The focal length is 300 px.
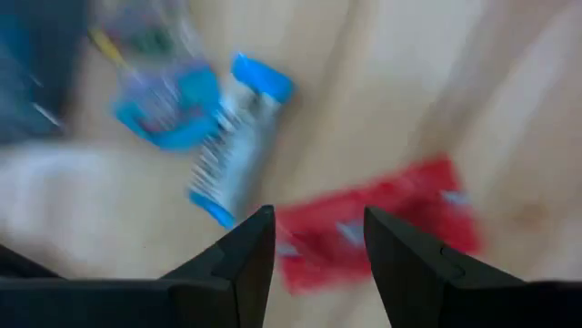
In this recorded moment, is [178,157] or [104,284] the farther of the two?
[178,157]

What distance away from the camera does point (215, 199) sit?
0.557 feet

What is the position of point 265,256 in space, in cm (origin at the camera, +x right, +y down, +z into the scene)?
(-0.8, 2.5, 8.3)

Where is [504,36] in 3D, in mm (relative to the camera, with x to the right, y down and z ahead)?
(98, -60, 135)

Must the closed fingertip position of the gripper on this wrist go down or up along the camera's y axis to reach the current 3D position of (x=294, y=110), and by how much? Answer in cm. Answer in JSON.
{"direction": "up", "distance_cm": 5.0}

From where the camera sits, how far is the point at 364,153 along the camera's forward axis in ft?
0.523

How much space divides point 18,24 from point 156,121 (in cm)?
9.1

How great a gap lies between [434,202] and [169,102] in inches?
6.07

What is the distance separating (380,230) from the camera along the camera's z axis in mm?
89

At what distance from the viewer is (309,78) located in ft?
0.515

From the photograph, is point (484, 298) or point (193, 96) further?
point (193, 96)

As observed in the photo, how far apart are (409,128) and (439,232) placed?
0.058 metres

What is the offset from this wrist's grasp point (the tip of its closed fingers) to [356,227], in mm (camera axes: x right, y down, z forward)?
(25, 14, 52)

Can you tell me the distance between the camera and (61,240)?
0.216 m

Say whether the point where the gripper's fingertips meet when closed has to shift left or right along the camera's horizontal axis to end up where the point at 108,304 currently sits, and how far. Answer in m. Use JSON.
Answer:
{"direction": "left", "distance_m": 0.033}

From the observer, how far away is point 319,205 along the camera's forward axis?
0.550ft

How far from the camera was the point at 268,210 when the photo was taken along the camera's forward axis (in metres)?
0.100

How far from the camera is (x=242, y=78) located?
0.156 metres

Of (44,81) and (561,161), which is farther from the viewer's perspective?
(44,81)

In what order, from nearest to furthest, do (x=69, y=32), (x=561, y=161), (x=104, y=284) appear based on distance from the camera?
1. (x=104, y=284)
2. (x=561, y=161)
3. (x=69, y=32)

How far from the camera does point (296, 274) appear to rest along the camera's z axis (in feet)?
0.570

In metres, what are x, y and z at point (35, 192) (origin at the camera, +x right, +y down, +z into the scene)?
(-0.187, 0.019, 0.211)

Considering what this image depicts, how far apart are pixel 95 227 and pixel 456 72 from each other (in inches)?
9.70

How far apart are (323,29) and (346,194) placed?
0.088 m

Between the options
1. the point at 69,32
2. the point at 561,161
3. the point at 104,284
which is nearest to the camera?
the point at 104,284

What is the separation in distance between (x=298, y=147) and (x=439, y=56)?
0.275 ft

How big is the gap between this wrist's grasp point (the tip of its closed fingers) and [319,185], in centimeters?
5.9
